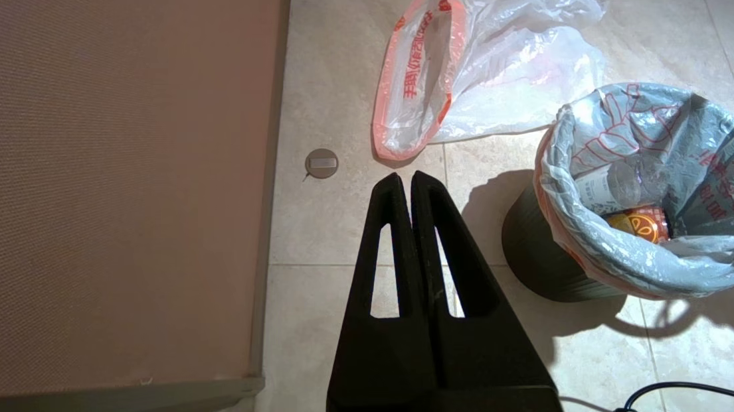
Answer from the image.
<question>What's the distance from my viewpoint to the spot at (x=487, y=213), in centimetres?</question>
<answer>roughly 76.0 centimetres</answer>
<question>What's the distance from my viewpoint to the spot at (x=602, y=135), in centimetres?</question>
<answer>roughly 51.5 centimetres</answer>
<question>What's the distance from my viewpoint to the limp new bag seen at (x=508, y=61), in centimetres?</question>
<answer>roughly 84.0 centimetres</answer>
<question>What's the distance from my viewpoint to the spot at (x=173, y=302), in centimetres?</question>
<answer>roughly 38.3 centimetres</answer>
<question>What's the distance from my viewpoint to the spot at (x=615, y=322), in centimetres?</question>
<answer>roughly 70.3 centimetres</answer>
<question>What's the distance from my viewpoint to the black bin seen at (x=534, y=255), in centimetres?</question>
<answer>roughly 62.2 centimetres</answer>
